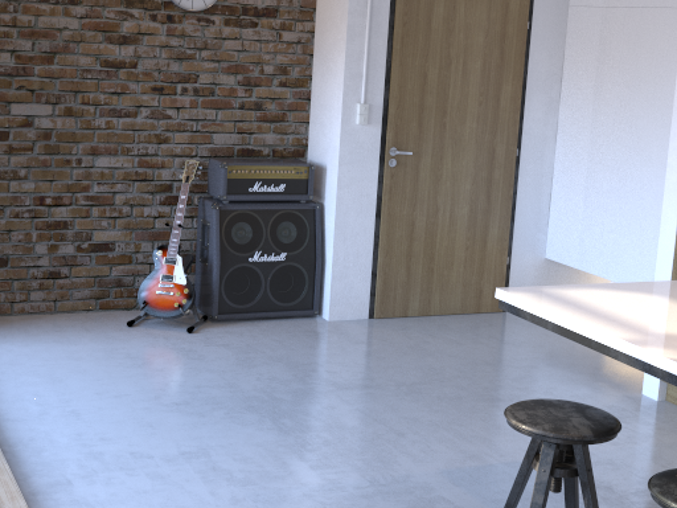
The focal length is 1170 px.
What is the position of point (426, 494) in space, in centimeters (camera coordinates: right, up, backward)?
(34, -93, -455)

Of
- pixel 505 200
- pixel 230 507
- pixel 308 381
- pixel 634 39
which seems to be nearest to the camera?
pixel 230 507

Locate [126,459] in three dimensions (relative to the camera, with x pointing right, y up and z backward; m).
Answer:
(-0.85, -0.82, -4.72)

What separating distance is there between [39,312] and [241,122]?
64.9 inches

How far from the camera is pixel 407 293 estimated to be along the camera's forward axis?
7.32 meters

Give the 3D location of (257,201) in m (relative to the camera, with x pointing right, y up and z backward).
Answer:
(-0.49, 0.31, -7.03)

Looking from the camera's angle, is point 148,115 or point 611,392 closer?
point 611,392

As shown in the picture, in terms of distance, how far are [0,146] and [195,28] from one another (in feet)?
4.31

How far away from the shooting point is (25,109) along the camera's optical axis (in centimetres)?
659

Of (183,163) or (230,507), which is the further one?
(183,163)

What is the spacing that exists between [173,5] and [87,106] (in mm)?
773

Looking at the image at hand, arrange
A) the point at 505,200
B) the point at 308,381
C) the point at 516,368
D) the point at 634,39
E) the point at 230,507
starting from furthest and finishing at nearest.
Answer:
the point at 505,200 > the point at 634,39 > the point at 516,368 > the point at 308,381 > the point at 230,507

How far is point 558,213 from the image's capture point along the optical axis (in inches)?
298

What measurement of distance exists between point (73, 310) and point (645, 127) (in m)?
3.52

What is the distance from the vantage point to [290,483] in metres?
4.58

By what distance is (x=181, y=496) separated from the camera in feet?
14.4

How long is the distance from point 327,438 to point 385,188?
2.36 m

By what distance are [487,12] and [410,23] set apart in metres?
0.54

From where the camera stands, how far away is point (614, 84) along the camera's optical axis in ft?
23.1

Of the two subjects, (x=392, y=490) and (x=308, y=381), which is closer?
(x=392, y=490)

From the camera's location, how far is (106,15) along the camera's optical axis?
668cm

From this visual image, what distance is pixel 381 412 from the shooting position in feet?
18.0

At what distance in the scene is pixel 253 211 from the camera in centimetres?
696
